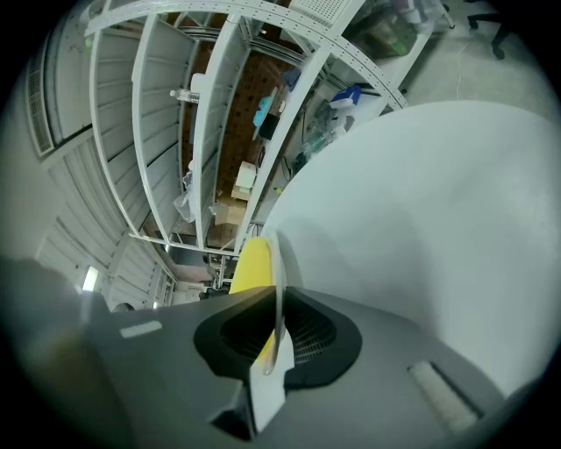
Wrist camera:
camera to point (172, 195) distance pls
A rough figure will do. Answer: 119 centimeters.
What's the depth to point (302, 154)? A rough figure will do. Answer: Approximately 112 centimeters.
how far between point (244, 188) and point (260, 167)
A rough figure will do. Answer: Straight line: 24 centimeters.
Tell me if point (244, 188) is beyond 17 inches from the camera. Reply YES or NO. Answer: YES.
